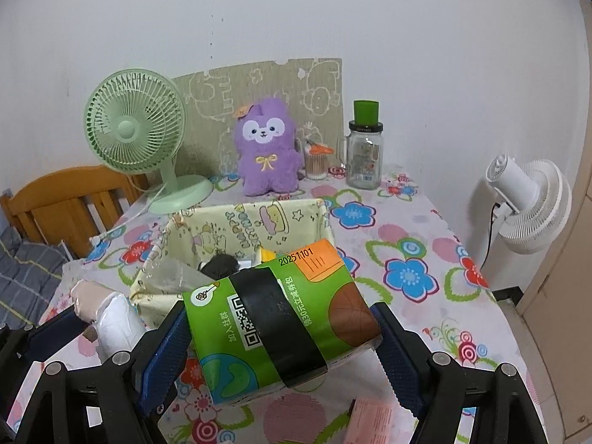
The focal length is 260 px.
Question: A hand sweeping in sideways from the left side of the frame would come level with which one first, the purple plush or the jar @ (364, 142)?
Answer: the purple plush

Question: Would a person facing the camera see the jar to the right of the purple plush?
Answer: no

Question: If each object's y is its pixel distance from the top edge of the image, which is nearer zero, the jar or the pink packet @ (366, 439)?
Answer: the jar

Question: To make the jar as far from the camera as the pink packet @ (366, 439), which way would the jar need to move, away from the camera or toward the camera?
Answer: toward the camera

